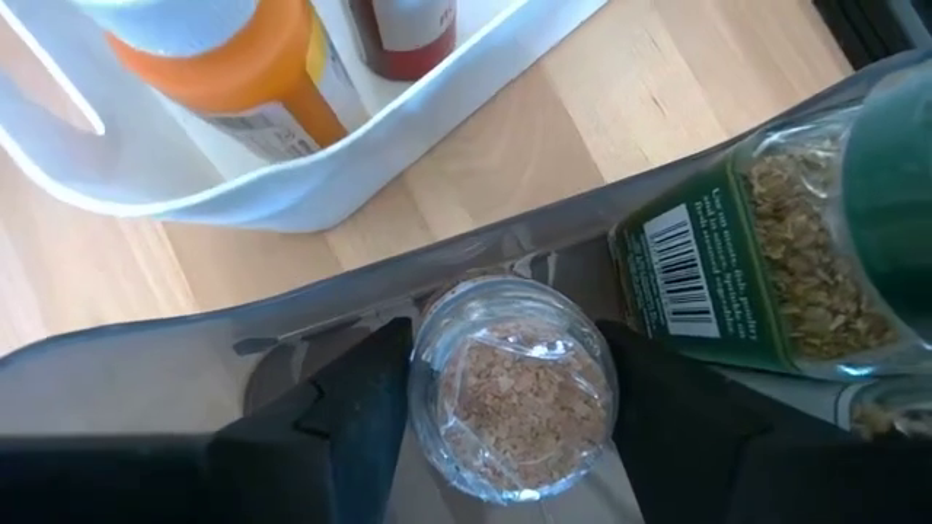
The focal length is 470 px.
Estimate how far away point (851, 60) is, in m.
0.162
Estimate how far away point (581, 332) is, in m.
0.087
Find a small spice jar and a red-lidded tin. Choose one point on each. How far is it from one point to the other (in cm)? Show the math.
Small spice jar: pixel (513, 386), depth ~ 8.2 cm
Red-lidded tin: pixel (405, 28), depth ~ 12.8 cm
Difference across the image ~ 8.8 cm
Depth difference = 12.8 - 8.2 = 4.6 cm
Distance = sqrt(difference across the image**2 + depth difference**2) = sqrt(8.8**2 + 4.6**2) = 9.9 cm
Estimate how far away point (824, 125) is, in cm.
7.2
